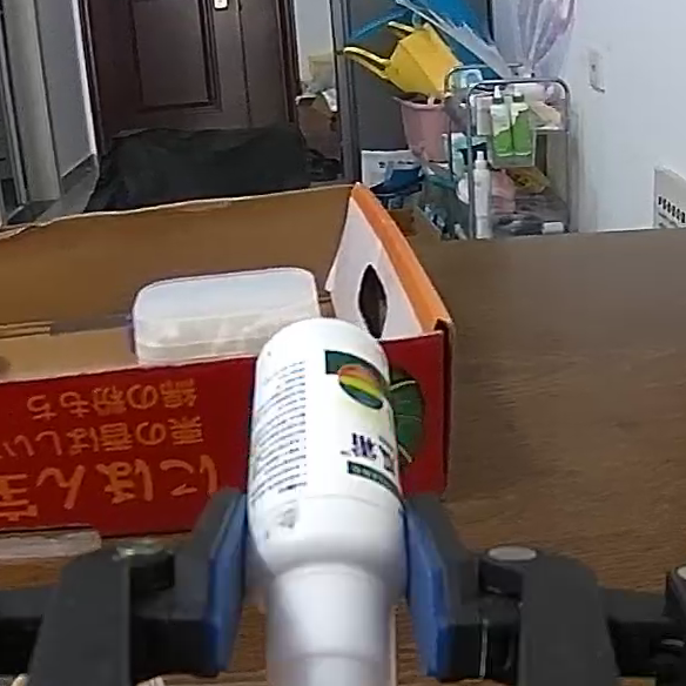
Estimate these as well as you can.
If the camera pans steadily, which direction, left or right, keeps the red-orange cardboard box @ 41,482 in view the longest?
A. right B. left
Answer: B
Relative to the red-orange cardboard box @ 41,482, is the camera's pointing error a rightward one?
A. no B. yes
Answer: B
